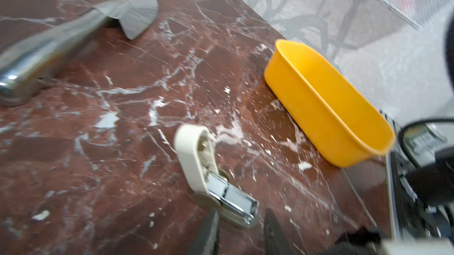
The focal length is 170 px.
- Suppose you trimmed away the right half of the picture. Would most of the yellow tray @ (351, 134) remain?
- No
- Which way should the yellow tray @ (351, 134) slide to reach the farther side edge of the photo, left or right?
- Left
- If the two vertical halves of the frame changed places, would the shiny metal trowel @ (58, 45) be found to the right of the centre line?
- Yes
